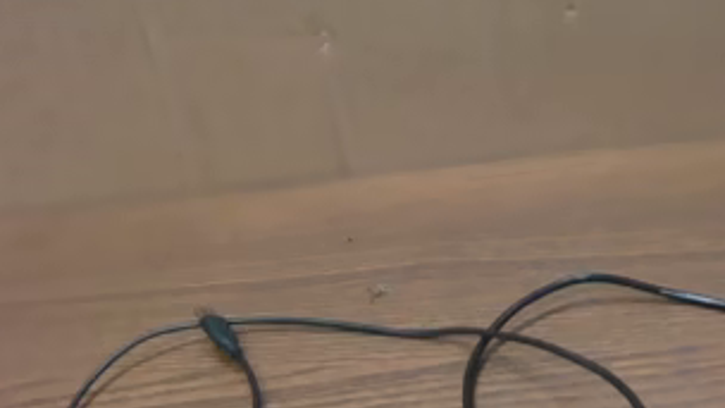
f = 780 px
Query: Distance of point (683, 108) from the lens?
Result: approx. 22.8 inches
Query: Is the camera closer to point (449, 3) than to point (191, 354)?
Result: no
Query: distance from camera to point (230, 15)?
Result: approx. 24.5 inches
